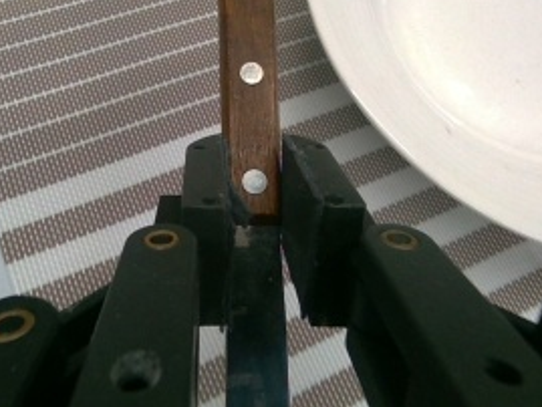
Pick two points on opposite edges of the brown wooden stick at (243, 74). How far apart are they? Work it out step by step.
Real span ≈ 1.3 cm
Opposite edges: (220, 75), (274, 73)
Span in the image = sqrt((274 - 220)^2 + (75 - 73)^2) = 54 px
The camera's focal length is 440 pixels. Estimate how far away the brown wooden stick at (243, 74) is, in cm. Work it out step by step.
Distance from the camera = focal length * real span / span in the image = 440 * 1.3 / 54 = 10.6 cm
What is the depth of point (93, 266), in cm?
15.4
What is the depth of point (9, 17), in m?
0.186
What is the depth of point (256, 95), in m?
0.101
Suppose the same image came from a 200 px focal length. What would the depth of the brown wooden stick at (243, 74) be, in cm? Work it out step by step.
Distance from the camera = focal length * real span / span in the image = 200 * 1.3 / 54 = 4.8 cm
